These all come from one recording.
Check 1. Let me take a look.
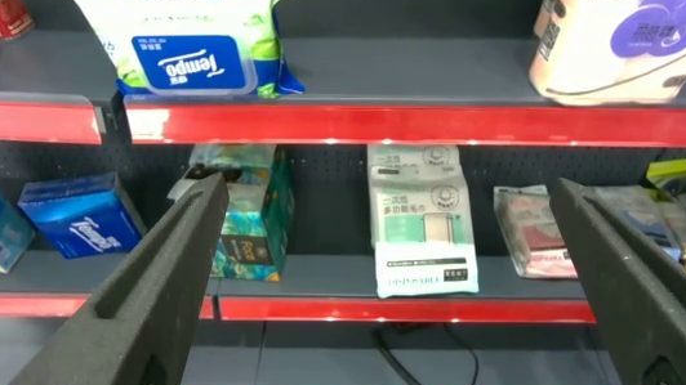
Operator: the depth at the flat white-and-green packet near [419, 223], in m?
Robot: It's about 0.721 metres away.
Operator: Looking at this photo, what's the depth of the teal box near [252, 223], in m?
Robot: Looks like 0.619 metres.
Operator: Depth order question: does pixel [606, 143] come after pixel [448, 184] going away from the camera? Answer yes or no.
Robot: No.
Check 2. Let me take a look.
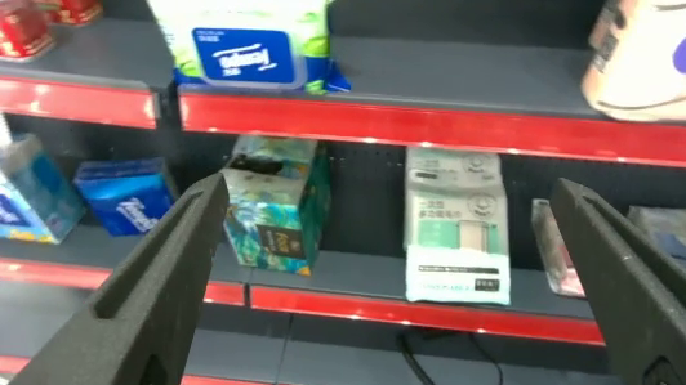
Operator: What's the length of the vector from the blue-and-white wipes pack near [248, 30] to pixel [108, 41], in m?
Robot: ~0.227 metres
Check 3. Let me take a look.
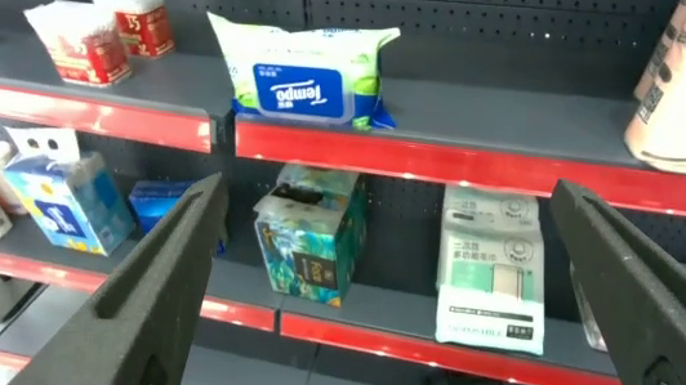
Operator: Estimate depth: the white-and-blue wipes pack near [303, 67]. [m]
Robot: Close to 0.423 metres.
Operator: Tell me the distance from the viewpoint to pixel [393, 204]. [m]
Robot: About 0.878 metres.
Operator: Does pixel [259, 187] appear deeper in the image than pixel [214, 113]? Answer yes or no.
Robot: Yes.
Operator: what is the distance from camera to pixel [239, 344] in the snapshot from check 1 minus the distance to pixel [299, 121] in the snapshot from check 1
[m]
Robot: Depth difference is 0.584 metres.
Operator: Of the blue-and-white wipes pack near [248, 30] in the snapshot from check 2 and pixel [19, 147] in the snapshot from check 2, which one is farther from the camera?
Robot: The more distant is pixel [19, 147] in the snapshot from check 2.
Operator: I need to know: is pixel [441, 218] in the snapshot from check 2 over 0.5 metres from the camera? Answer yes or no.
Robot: Yes.
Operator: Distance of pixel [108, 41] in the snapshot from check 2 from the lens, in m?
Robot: The camera is 0.515 metres from pixel [108, 41] in the snapshot from check 2.
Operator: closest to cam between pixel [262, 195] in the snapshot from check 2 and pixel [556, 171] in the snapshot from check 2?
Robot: Pixel [262, 195] in the snapshot from check 2, it seems.
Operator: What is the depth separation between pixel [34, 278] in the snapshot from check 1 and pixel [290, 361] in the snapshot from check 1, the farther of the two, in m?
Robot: by 0.259 metres
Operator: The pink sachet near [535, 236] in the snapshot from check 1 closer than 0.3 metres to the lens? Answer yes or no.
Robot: No.
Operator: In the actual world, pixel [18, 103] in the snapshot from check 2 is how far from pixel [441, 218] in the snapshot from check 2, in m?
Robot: approx 0.591 metres
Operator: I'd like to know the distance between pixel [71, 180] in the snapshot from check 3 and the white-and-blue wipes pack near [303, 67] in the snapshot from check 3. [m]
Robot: About 0.537 metres, straight-line.
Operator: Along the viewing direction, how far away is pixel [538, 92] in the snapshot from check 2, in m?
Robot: Roughly 0.444 metres.
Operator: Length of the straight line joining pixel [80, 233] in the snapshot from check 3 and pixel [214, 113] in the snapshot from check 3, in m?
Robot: About 0.502 metres, straight-line.
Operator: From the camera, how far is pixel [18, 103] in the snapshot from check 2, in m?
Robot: 0.477 metres.
